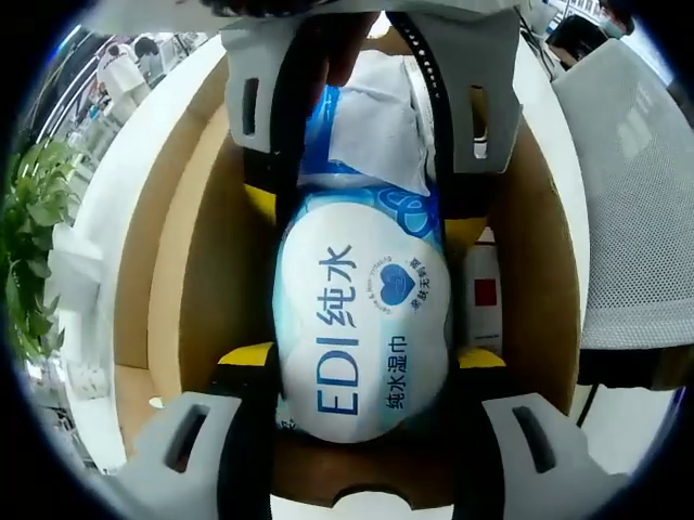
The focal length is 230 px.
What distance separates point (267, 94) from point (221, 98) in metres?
0.205

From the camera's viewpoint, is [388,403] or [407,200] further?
[407,200]

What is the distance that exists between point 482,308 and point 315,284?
0.301ft

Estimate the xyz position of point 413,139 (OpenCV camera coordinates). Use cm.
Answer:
(3.2, -6.4, 11.8)

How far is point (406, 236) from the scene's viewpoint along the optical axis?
0.320 ft

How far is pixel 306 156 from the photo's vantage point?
0.388 feet

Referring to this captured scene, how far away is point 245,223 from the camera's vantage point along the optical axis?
0.112m

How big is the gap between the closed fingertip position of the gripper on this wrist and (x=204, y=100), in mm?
294

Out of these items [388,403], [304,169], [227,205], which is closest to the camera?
[388,403]

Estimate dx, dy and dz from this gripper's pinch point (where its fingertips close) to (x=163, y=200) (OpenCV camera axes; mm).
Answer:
(-195, -102, 44)

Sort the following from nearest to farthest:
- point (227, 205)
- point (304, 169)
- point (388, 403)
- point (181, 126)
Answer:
point (388, 403) < point (227, 205) < point (304, 169) < point (181, 126)

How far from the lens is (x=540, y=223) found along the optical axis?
82 mm

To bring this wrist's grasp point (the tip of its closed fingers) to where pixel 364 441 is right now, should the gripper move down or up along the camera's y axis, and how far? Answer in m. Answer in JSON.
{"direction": "down", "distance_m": 0.022}

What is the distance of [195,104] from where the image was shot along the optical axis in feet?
0.600

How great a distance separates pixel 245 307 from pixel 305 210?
0.059 meters

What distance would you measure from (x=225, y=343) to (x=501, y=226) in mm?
164

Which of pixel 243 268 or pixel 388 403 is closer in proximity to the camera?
pixel 388 403

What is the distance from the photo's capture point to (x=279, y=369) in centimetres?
9.0

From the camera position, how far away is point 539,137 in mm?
173

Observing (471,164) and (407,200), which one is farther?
(407,200)

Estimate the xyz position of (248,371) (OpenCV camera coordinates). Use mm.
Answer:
(-44, 48, 77)

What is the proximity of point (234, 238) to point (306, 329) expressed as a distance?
0.058 m

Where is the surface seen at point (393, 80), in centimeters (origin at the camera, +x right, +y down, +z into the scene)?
(2.5, -11.9, 12.6)

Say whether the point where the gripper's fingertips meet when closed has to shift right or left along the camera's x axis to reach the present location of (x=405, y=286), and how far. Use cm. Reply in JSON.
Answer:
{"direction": "right", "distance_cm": 2.1}

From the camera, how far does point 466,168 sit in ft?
0.242

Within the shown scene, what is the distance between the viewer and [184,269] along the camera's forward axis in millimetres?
73

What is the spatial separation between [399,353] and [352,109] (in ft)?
0.433
